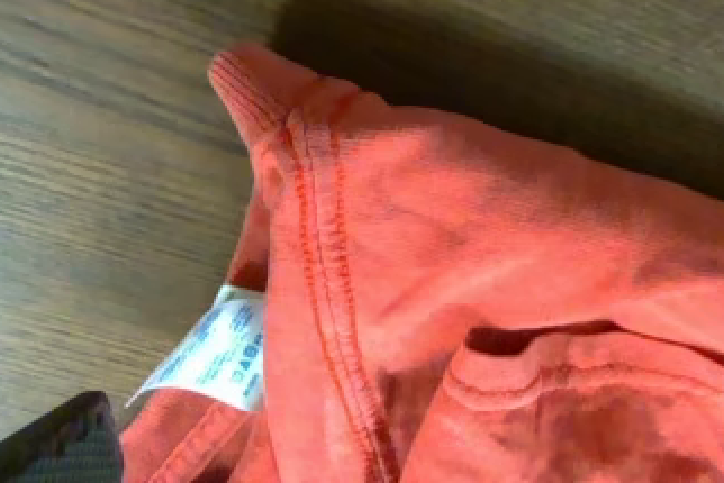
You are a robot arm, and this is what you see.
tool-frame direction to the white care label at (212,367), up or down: down
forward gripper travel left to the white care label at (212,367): 5.3 centimeters
